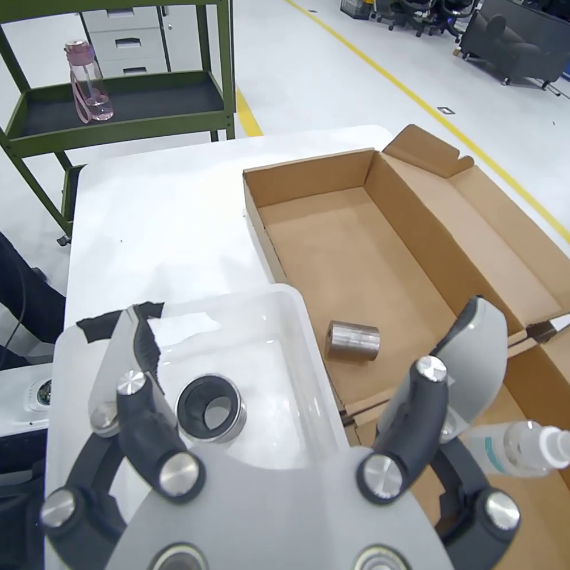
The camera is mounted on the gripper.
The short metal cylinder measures 4 centimeters across.
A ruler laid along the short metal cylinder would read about 6 centimeters.
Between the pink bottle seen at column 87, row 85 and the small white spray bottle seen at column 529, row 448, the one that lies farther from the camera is the pink bottle.
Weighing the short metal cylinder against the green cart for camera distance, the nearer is the short metal cylinder.
